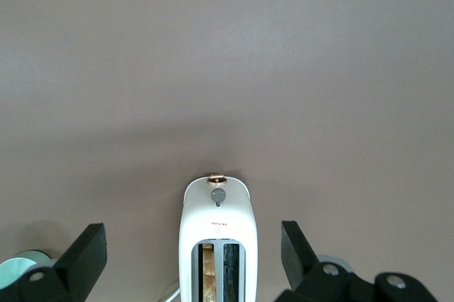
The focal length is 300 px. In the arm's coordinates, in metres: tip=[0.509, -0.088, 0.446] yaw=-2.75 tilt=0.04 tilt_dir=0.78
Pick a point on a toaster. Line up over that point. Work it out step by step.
Toaster: pixel (218, 241)
Spot straight below the gripper: (213, 119)
Error right in the image ~ 0.009 m
Error up in the image ~ -0.183 m
Image right, in the arm's axes = (cos(yaw), sin(yaw)) = (cos(-2.75), sin(-2.75)) = (-0.924, -0.382)
Image up, in the arm's axes = (-sin(yaw), cos(yaw)) = (0.382, -0.924)
Move = error right * image right + error up * image up = 0.009 * (-0.924, -0.382) + (-0.183) * (0.382, -0.924) = (-0.078, 0.166) m
Target = tip + move = (0.509, -0.088) + (-0.078, 0.166) = (0.431, 0.078) m
Distance to move = sqrt((-0.078)**2 + 0.166**2) = 0.183 m
Lined up before moving (within 0.02 m)? 0.183 >= 0.02, so no
